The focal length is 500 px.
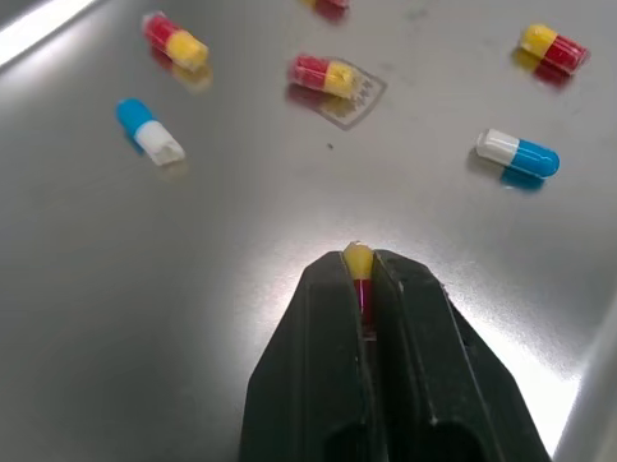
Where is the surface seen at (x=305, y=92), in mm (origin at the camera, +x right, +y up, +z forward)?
(-1, 37, 136)

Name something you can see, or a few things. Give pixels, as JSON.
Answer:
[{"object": "red-yellow capsule", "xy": [357, 259]}]

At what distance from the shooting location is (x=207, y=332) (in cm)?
10.5

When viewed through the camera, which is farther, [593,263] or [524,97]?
[524,97]

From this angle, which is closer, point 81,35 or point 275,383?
point 275,383

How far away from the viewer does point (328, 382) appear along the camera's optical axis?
6.3 centimetres

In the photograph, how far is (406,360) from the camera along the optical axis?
0.067 metres

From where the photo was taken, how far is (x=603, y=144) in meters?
0.130

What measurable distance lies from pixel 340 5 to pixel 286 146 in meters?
0.054

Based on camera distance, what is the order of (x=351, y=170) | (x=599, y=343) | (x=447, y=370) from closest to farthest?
1. (x=447, y=370)
2. (x=599, y=343)
3. (x=351, y=170)

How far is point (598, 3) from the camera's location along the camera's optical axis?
0.155m

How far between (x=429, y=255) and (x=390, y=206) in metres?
0.015

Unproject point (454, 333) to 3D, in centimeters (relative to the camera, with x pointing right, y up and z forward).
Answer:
(2.0, -1.4, 7.0)

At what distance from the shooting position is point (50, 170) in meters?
0.122

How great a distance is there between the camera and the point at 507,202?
121mm

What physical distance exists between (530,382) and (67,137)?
0.121 metres

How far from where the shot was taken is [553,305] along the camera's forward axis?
0.359 feet
